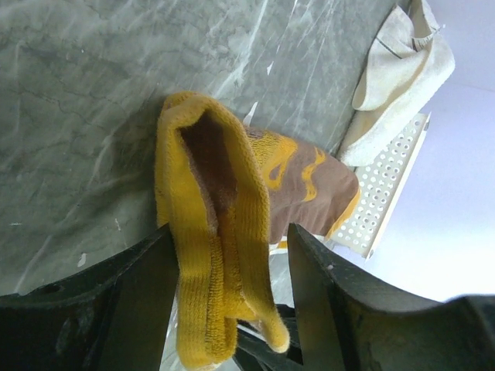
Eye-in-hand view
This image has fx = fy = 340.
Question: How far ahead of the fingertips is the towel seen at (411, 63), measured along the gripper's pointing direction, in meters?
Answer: Still 0.306 m.

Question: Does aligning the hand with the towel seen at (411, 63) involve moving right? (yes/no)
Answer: yes

